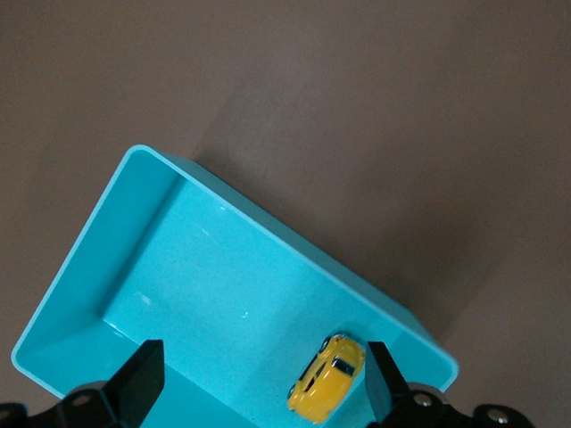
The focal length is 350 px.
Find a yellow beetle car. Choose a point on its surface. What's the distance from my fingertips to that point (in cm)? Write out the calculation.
Where the fingertips would meet: pixel (266, 348), depth ≈ 16.4 cm
Yellow beetle car: pixel (322, 387), depth ≈ 32.5 cm
Forward = object depth - fingertip depth = 32.5 - 16.4 = 16.1 cm
Right of the fingertips ≈ 4.3 cm
Down from the fingertips ≈ 9.8 cm
Total distance = √(forward² + right² + down²) = √(16.1² + 4.3² + 9.8²) = 19.3 cm
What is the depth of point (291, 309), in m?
0.376
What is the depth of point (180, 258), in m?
0.380
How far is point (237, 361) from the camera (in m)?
0.390
